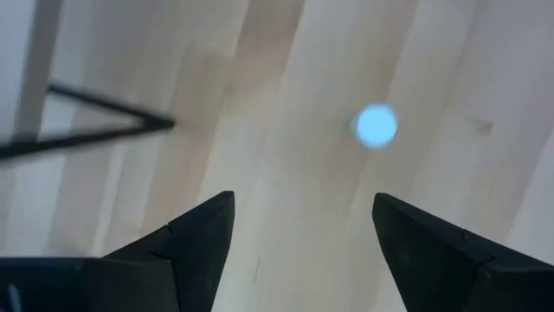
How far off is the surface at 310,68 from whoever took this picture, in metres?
0.248
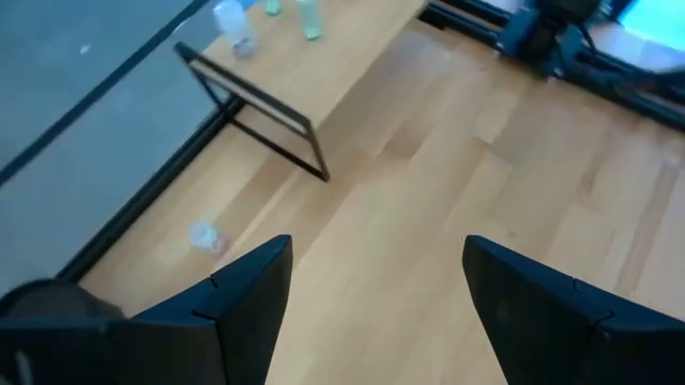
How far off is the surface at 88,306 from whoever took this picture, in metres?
0.386
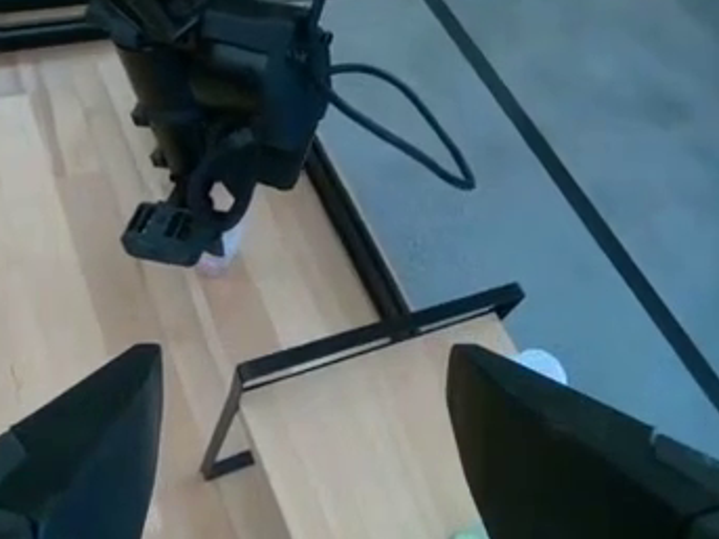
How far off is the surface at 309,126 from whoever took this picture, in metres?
0.407
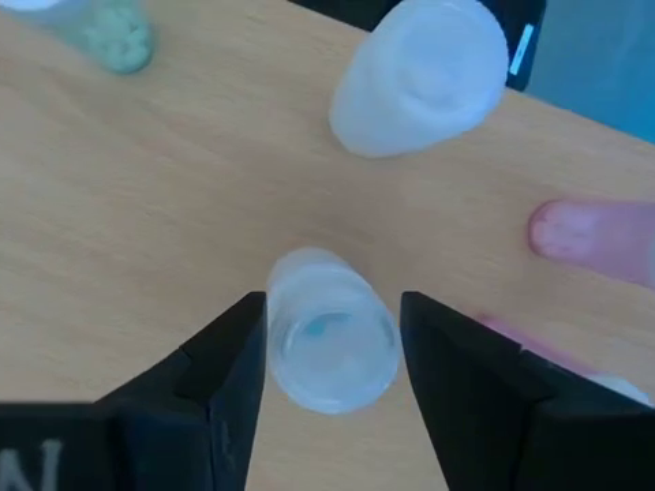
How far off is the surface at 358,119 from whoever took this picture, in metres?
0.125
